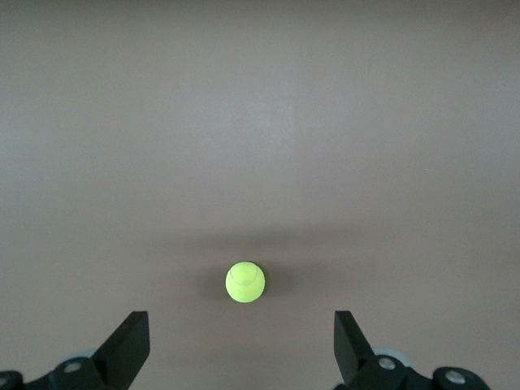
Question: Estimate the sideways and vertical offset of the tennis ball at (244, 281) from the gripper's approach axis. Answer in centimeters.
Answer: You'd move 1.8 centimeters left and 9.7 centimeters down.

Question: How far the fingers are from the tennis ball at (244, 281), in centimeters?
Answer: Distance is 33.8 centimeters.

